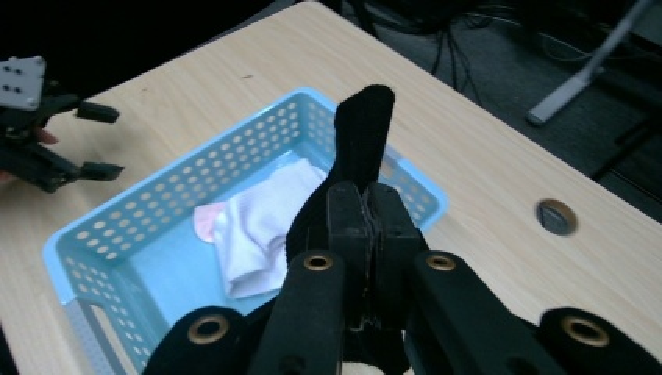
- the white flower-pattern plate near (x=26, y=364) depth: no white flower-pattern plate in view
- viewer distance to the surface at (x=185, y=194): 35.7 cm
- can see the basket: yes
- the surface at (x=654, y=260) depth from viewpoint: 37.2 cm
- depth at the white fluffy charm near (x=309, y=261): white fluffy charm not found
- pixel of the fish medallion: no fish medallion in this image
